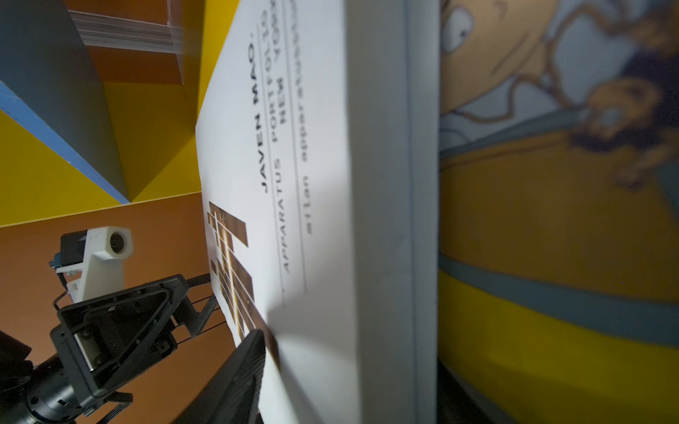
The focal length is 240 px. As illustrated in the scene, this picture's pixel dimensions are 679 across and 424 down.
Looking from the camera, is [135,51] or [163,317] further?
[135,51]

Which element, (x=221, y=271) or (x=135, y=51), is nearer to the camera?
(x=221, y=271)

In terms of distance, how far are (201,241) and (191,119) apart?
0.973 ft

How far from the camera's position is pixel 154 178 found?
1.360ft

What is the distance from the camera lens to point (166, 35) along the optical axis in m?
0.591

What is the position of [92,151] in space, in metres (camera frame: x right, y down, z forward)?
(-0.251, -0.053, 0.250)

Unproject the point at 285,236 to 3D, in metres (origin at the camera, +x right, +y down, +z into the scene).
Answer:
(-0.013, 0.008, 0.067)

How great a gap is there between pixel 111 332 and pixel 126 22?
0.679 m

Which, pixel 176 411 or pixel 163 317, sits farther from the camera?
pixel 176 411

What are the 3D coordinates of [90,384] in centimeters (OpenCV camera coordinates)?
(-16.3, 11.4, 16.2)

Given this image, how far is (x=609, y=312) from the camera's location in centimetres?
4.0

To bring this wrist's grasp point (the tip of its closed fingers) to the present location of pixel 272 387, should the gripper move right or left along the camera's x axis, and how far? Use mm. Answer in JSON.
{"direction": "left", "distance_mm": 23}

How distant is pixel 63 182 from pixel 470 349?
539mm

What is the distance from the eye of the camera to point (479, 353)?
0.062 metres

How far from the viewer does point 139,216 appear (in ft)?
1.787

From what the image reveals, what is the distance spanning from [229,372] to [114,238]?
26.8cm

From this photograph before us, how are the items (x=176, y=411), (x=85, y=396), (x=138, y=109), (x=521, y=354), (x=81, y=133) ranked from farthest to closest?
(x=176, y=411) > (x=138, y=109) > (x=81, y=133) > (x=85, y=396) > (x=521, y=354)

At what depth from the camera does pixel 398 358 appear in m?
0.050

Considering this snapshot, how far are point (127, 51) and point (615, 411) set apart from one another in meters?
0.831

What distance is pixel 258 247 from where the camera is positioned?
9.2 centimetres

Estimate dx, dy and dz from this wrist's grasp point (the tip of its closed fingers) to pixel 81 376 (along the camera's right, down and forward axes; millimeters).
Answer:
(-170, 59, 69)

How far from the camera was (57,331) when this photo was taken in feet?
0.564

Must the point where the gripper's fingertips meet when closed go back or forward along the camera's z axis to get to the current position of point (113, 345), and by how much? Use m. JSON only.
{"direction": "forward", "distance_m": 0.083}

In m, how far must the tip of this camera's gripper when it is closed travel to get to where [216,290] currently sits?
0.204

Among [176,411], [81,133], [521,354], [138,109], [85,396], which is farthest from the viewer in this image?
[176,411]

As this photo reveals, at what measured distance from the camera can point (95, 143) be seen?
0.894 ft
